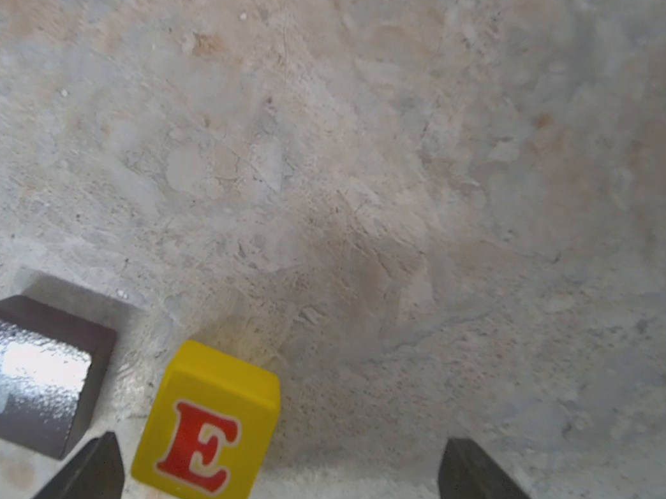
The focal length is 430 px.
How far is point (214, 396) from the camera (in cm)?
10.4
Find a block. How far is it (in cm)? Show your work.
Pixel: (210, 424)
Edge pixels: (153, 406), (266, 452)
Apparent size = sqrt((266 - 153)^2 + (452 - 406)^2) = 122 px
True size: about 2.9 cm
Depth = focal length * true size / apparent size = 430 * 2.9 / 122 = 10.2 cm
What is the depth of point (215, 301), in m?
0.123
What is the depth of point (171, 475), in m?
0.105
